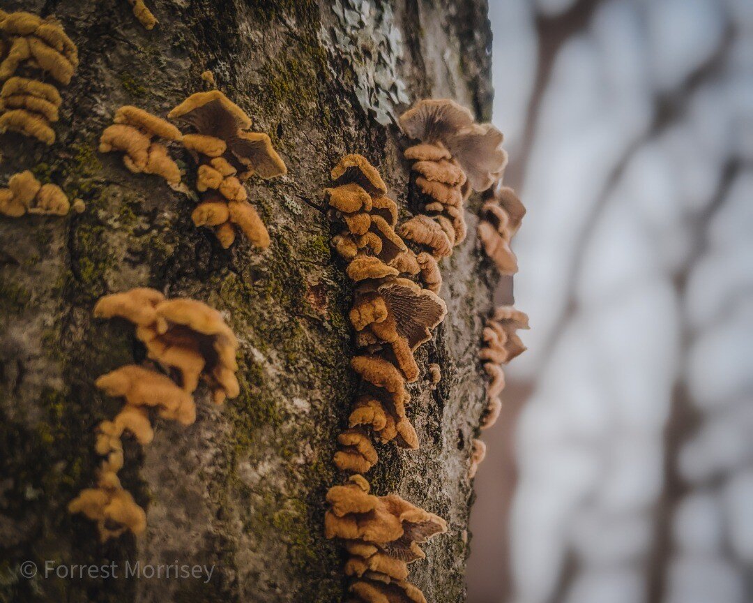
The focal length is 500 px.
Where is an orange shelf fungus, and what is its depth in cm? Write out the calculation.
Location: (382, 384)
Edges: (364, 158), (382, 601)
Span in the image = sqrt((382 - 364)**2 + (601 - 158)**2) = 443 px
Actual span ~ 10.2 cm
Distance = focal length * actual span / span in the image = 500 * 10.2 / 443 = 11.5 cm
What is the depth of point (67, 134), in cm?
9.8
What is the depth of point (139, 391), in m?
0.086
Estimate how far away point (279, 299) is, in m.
0.111
